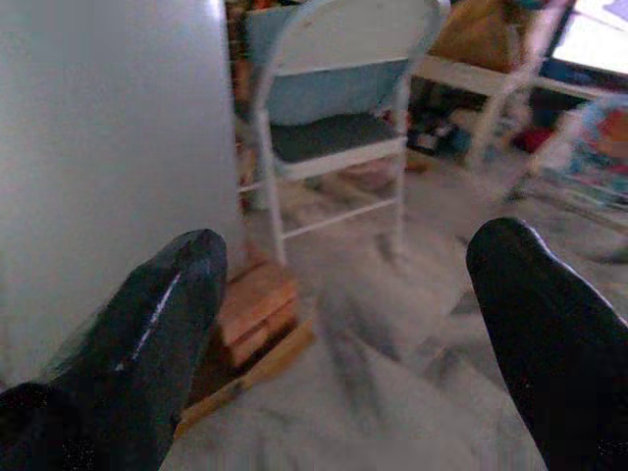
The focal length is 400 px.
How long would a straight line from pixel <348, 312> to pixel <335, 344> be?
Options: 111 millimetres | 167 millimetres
111 millimetres
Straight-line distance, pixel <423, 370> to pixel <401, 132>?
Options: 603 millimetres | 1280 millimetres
603 millimetres
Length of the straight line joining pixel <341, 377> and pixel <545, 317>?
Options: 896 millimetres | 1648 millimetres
896 millimetres
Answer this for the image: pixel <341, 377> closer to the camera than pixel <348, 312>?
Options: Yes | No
Yes
